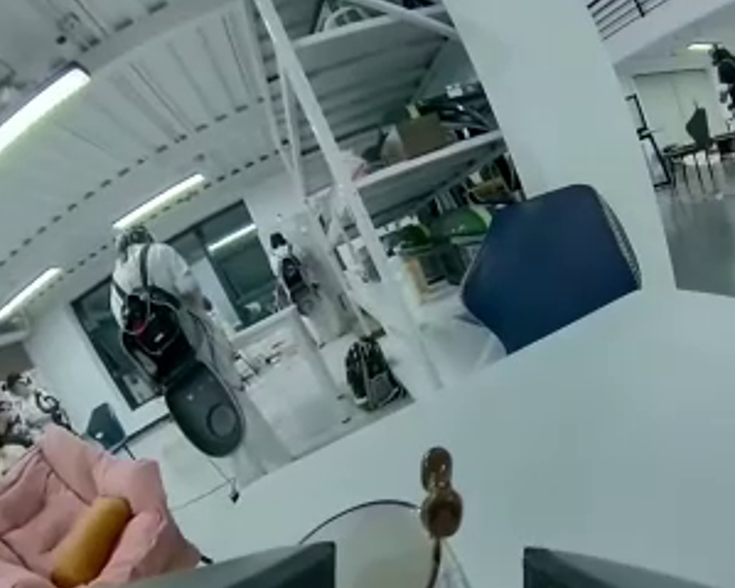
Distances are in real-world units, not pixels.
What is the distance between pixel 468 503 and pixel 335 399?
2426 mm

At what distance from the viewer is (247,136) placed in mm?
4722

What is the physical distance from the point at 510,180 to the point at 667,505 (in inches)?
52.94

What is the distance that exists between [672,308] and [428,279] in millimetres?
1074

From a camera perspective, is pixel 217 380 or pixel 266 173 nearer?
pixel 217 380

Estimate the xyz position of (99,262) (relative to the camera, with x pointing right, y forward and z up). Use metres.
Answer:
(-3.605, 4.716, 0.552)

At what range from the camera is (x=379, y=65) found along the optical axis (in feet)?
4.241

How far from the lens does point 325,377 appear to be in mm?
2532

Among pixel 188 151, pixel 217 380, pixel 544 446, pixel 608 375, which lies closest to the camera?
pixel 544 446

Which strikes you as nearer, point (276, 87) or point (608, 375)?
point (608, 375)

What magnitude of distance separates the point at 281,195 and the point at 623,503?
5.358m

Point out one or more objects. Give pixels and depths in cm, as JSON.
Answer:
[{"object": "spoon", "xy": [438, 485], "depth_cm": 9.8}]

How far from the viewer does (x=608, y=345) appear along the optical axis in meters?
0.357

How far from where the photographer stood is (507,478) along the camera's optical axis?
0.250 metres

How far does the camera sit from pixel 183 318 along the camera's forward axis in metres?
1.694

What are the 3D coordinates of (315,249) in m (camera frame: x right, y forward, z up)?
(-0.746, 5.525, 0.644)

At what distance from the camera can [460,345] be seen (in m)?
2.070

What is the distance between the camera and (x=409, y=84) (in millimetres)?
1584
